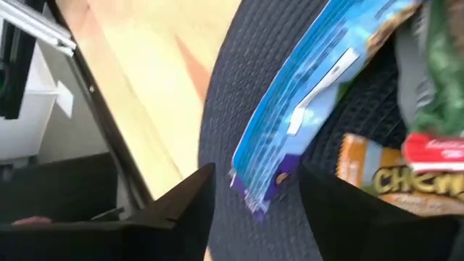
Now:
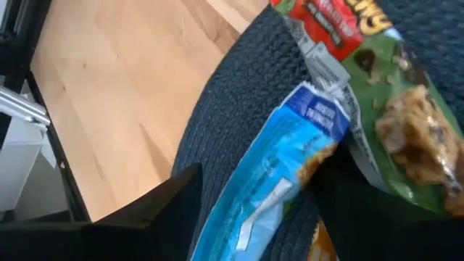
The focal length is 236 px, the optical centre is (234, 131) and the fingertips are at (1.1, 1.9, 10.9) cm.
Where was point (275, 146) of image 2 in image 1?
[341, 19]
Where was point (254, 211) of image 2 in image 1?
[311, 90]
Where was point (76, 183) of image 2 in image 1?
[107, 105]
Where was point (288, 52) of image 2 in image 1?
out of view
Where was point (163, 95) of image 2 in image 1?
out of view
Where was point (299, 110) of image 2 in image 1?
out of view
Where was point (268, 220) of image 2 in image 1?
[324, 101]
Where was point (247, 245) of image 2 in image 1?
[298, 130]
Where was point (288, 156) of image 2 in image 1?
[359, 25]
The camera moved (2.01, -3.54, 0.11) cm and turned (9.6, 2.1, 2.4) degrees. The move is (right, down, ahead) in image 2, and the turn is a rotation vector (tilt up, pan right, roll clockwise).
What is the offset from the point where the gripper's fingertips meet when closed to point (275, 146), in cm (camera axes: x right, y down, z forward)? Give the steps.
Match in image 1: (341, 19)
Lens distortion: small
Corrected for the turn = (341, 19) rotated by (-9.6, -2.1, -2.4) degrees = (321, 62)
Shift in y = 62 − 146 = -84 px
Pixels from centre = 62 − 131 = -69 px
Depth = (focal length × move down − pixels from centre × move ahead) ÷ shift = (236 × (-3.54) − (-69) × 0.11) ÷ (-84) = (-835.44 − (-7.59)) ÷ (-84) = -827.85 ÷ (-84) = 9.9 cm
Right of the camera = (x − centre x) × depth ÷ focal length = (275 − 234) × 9.9 ÷ 236 = 1.7 cm
Down from the camera = (y − centre y) × depth ÷ focal length = (146 − 131) × 9.9 ÷ 236 = 0.6 cm
Offset = (right, down, depth) − fingertips = (1.7, 0.6, 9.9) − (1.1, 1.9, 10.9) = (0.6, -1.3, -1.0) cm
Between the fingers? maybe
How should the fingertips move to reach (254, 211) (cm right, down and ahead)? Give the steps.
Match in image 1: (311, 90)
Lens distortion: small
Corrected for the turn = (311, 90) rotated by (-9.6, -2.1, -2.4) degrees = (299, 127)
Shift in y = 127 − 211 = -84 px
Pixels from centre = 127 − 131 = -4 px
Depth = (focal length × move down − pixels from centre × move ahead) ÷ shift = (236 × (-3.54) − (-4) × 0.11) ÷ (-84) = (-835.44 − (-0.44)) ÷ (-84) = -835 ÷ (-84) = 9.9 cm
Right of the camera = (x − centre x) × depth ÷ focal length = (254 − 234) × 9.9 ÷ 236 = 0.8 cm
Down from the camera = (y − centre y) × depth ÷ focal length = (211 − 131) × 9.9 ÷ 236 = 3.4 cm
Offset = (right, down, depth) − fingertips = (0.8, 3.4, 9.9) − (1.1, 1.9, 10.9) = (-0.3, 1.5, -1.0) cm
Between the fingers? maybe
